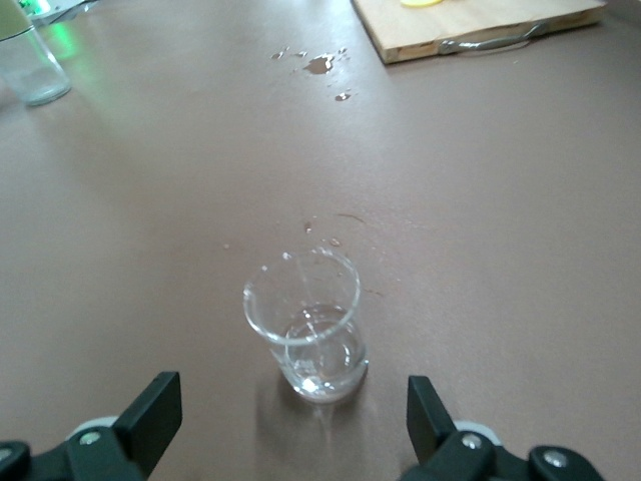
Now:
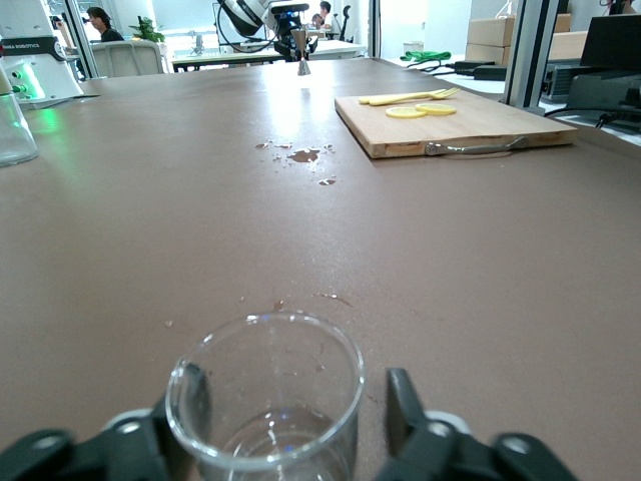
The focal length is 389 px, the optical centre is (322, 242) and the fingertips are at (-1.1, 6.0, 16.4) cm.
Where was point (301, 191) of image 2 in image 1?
[319, 110]
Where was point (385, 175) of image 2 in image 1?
[398, 84]
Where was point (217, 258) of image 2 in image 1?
[253, 186]
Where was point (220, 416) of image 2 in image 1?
[276, 311]
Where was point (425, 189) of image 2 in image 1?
[435, 98]
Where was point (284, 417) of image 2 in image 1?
[316, 311]
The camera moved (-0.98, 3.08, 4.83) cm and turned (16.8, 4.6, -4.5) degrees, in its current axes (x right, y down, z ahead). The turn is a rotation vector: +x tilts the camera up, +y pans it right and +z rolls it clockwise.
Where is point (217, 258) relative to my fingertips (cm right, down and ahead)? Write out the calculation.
Same point in image 1: (253, 186)
Lens distortion: small
Without the rotation = (253, 186) rotated by (-16.8, -4.6, 4.5) degrees = (220, 294)
Parallax in y = 294 - 258 = 36 px
Pixels from centre = 294 - 242 = 52 px
Depth = (focal length * move down - pixels from centre * move ahead) / parallax = (389 * 3.08 - 52 * 4.83) / 36 = (1198.12 - 251.16) / 36 = 946.96 / 36 = 26.3 cm
Right of the camera = (x - centre x) * depth / focal length = (217 - 322) * 26.3 / 389 = -7.1 cm
Down from the camera = (y - centre y) * depth / focal length = (258 - 242) * 26.3 / 389 = 1.1 cm
Offset = (right, down, depth) - fingertips = (-7.1, 1.1, 26.3) - (-1.1, 6.0, 16.4) = (-6.0, -4.9, 9.9) cm
Between the fingers? no
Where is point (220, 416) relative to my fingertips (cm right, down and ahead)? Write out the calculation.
Same point in image 1: (276, 311)
Lens distortion: small
Without the rotation = (276, 311) rotated by (-16.8, -4.6, 4.5) degrees = (227, 435)
Parallax in y = 435 - 416 = 19 px
Pixels from centre = 435 - 242 = 193 px
Depth = (focal length * move down - pixels from centre * move ahead) / parallax = (389 * 3.08 - 193 * 4.83) / 19 = (1198.12 - 932.19) / 19 = 265.93 / 19 = 14.0 cm
Right of the camera = (x - centre x) * depth / focal length = (220 - 322) * 14.0 / 389 = -3.7 cm
Down from the camera = (y - centre y) * depth / focal length = (416 - 242) * 14.0 / 389 = 6.3 cm
Offset = (right, down, depth) - fingertips = (-3.7, 6.3, 14.0) - (-1.1, 6.0, 16.4) = (-2.6, 0.3, -2.4) cm
Between the fingers? maybe
